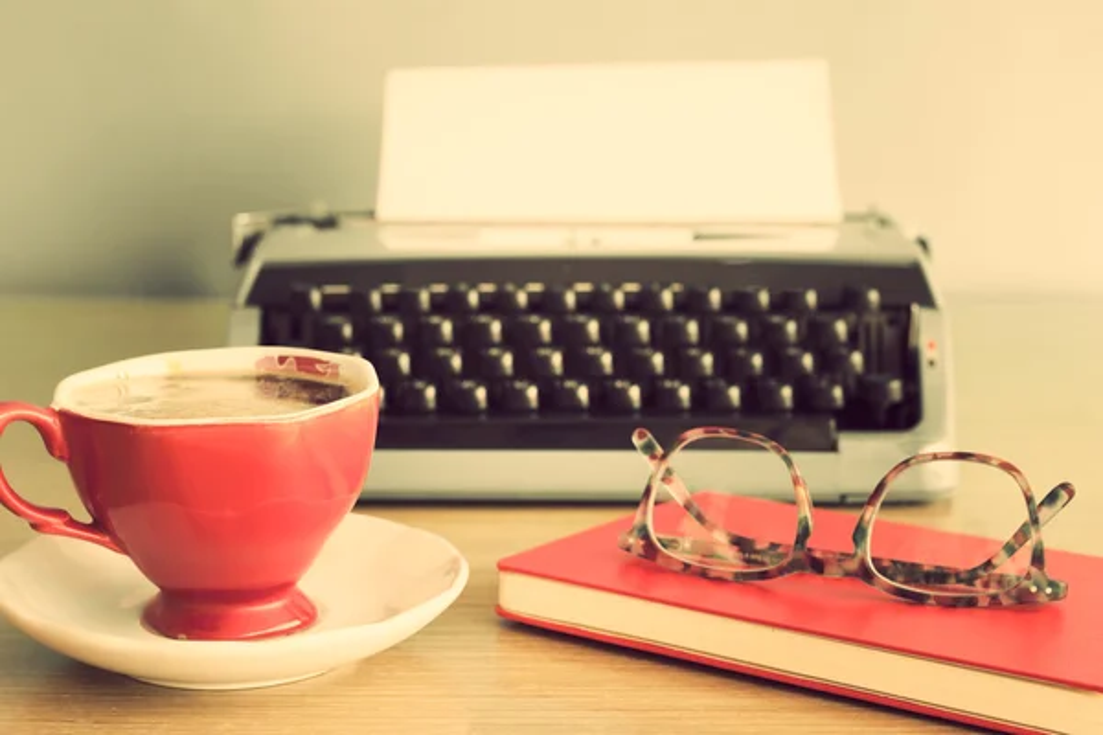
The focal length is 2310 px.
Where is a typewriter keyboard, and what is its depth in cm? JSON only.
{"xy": [609, 350], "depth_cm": 94.8}
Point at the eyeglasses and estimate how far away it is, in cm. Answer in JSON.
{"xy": [787, 559], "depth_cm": 74.8}
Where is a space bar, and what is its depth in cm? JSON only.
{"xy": [592, 430], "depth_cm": 92.5}
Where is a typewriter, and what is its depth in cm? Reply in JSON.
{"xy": [605, 331], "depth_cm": 95.4}
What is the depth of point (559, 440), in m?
0.922
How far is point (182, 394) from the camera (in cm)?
75.4
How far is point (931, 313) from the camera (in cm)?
93.9
